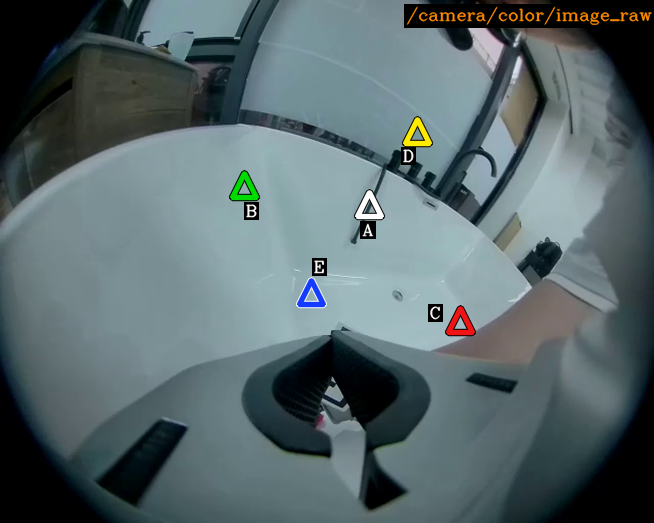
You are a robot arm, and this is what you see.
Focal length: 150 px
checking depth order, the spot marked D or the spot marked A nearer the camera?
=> The spot marked A.
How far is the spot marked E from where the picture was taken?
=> 0.541 meters.
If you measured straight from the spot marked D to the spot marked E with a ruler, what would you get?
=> 1.178 meters.
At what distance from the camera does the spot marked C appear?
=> 0.722 meters.
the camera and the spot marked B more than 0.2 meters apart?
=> Yes.
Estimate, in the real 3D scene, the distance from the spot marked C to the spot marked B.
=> 1.206 meters.
